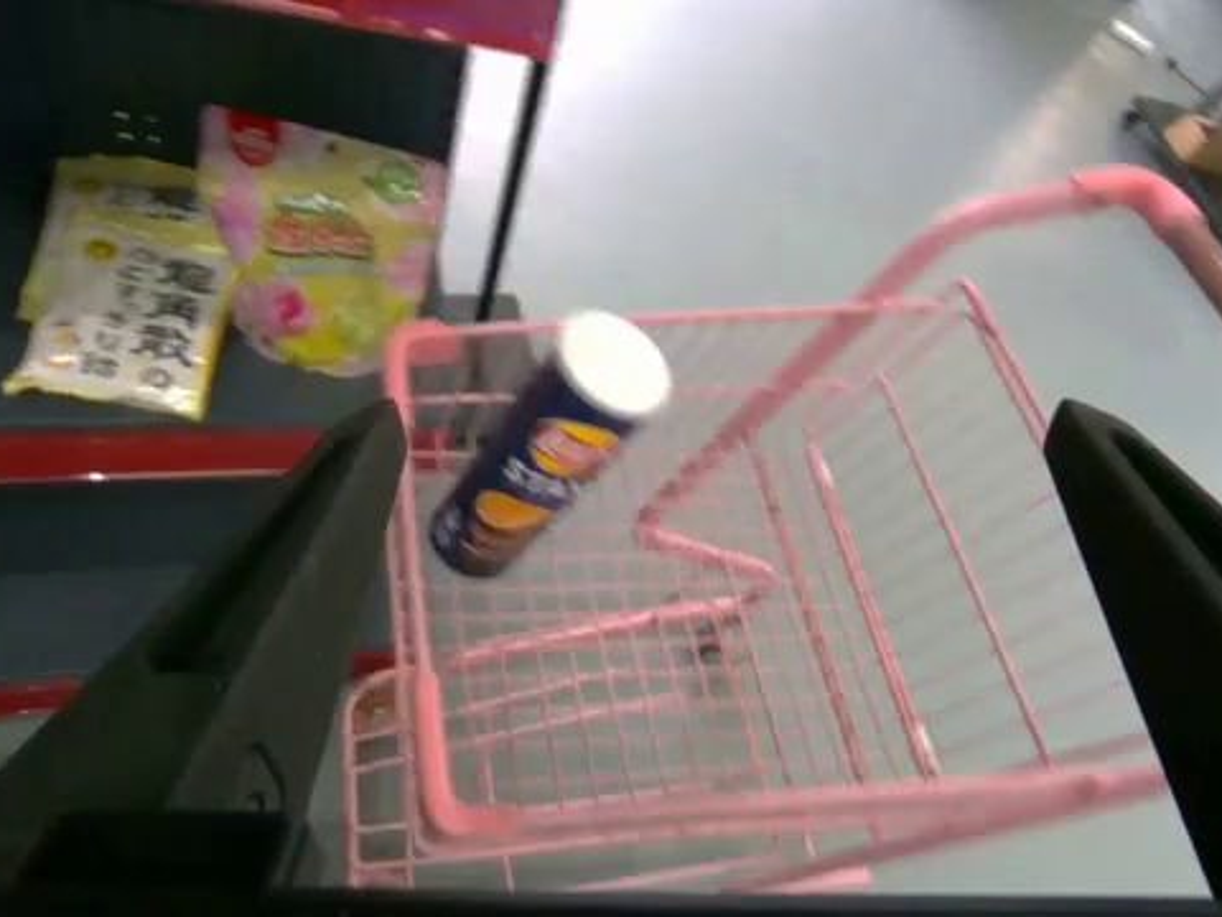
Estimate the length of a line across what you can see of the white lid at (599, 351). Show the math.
Actual span: about 6.7 cm
Opposite edges: (567, 319), (657, 409)
Apparent span = sqrt((657 - 567)^2 + (409 - 319)^2) = 127 px
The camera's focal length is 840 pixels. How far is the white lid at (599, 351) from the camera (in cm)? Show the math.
Distance = focal length * actual span / apparent span = 840 * 6.7 / 127 = 44.3 cm
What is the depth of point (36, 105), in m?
0.69
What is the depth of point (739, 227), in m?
1.83
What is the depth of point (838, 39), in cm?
237.1
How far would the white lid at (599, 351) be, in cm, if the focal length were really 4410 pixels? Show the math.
Distance = focal length * actual span / apparent span = 4410 * 6.7 / 127 = 232.7 cm
